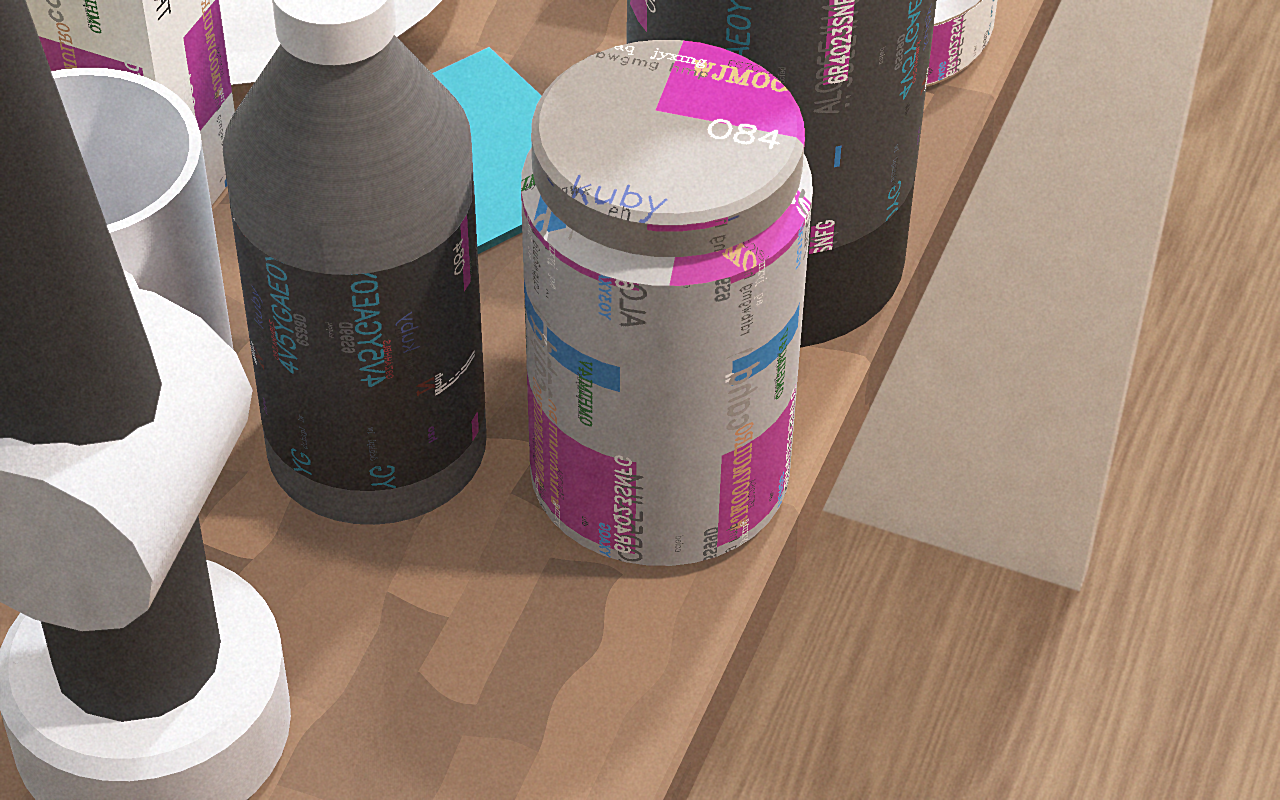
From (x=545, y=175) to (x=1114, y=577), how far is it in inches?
47.43

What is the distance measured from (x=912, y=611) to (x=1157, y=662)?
16.5 cm

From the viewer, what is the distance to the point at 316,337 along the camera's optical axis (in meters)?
0.691

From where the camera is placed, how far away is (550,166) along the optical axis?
648 mm

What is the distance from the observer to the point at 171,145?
0.733 m

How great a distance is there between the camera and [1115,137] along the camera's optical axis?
1.491 m

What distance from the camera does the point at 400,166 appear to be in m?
0.659

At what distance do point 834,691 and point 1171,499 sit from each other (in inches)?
11.65

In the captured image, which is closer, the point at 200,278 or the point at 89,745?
the point at 89,745

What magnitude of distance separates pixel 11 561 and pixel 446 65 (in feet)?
1.070

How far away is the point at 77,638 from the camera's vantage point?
635 millimetres

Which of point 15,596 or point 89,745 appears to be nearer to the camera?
point 15,596

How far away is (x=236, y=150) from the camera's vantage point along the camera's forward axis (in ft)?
2.197

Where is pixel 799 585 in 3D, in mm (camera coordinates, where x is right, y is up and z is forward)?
(108, -126, 1782)

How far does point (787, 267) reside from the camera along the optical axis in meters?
0.665

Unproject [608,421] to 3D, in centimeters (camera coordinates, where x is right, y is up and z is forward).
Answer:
(-0.8, -0.6, 69.0)

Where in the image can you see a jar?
(664, 298)

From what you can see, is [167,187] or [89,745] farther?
[167,187]
